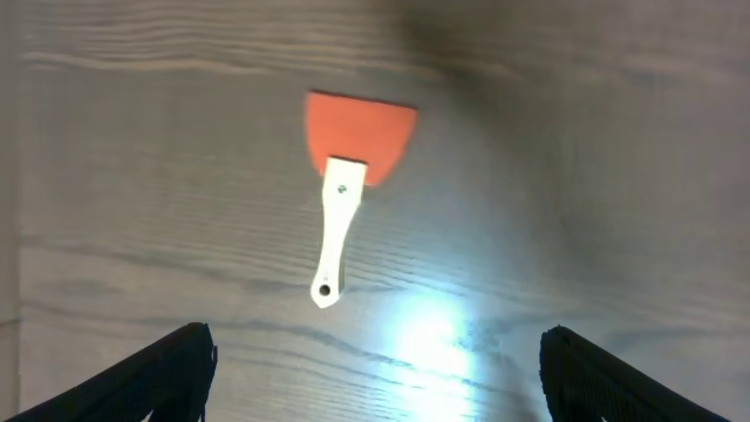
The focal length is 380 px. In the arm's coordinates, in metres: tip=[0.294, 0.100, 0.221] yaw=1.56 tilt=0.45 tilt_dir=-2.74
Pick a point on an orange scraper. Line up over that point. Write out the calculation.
Orange scraper: pixel (360, 129)
Spot straight below the gripper: (430, 239)
Error right in the image ≈ -0.058 m
Error up in the image ≈ 0.092 m
Image right, in the arm's axes = (cos(yaw), sin(yaw)) = (cos(1.56), sin(1.56)) = (0.011, 1.000)
Image up, in the arm's axes = (-sin(yaw), cos(yaw)) = (-1.000, 0.011)
Move = error right · image right + error up · image up = -0.058 · (0.011, 1.000) + 0.092 · (-1.000, 0.011) = (-0.093, -0.057) m
Goal = tip + move = (0.294, 0.100) + (-0.093, -0.057) = (0.201, 0.043) m
Distance to move = √((-0.093)² + (-0.057)²) = 0.109 m
Lined up before moving (within 0.02 m)? 0.109 ≥ 0.02, so no
